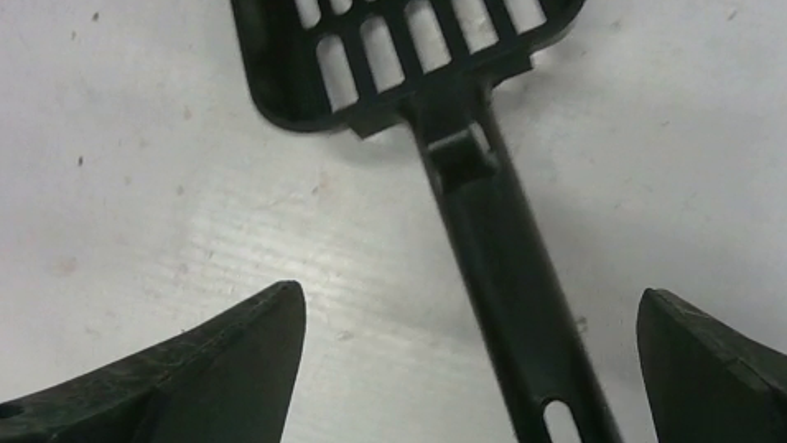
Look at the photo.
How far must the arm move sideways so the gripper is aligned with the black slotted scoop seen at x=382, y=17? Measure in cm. 3.1 cm to the left
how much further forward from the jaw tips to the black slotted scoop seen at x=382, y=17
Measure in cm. approx. 10.9 cm
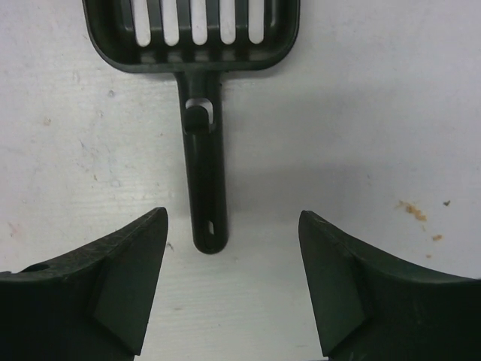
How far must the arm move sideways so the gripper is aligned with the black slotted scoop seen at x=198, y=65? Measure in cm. 1.8 cm to the left
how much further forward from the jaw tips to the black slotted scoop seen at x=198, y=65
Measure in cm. approx. 5.7 cm
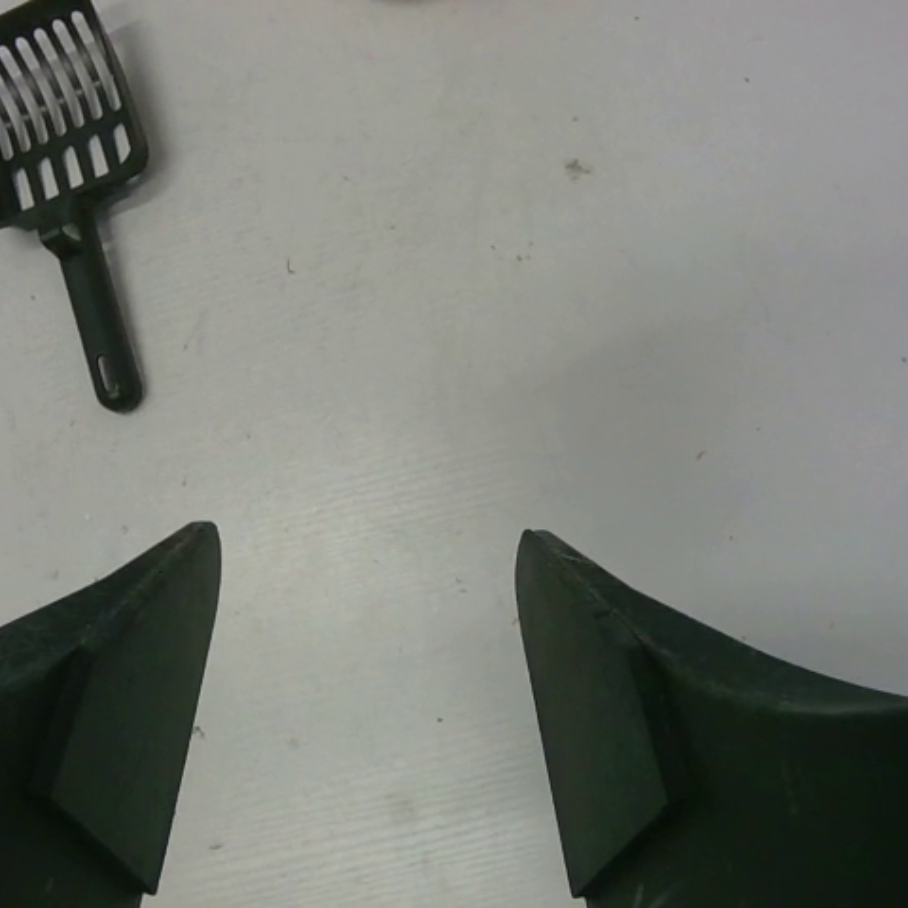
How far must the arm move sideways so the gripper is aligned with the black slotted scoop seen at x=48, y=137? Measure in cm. 18.4 cm to the left
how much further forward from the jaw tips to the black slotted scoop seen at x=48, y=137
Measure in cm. approx. 31.9 cm
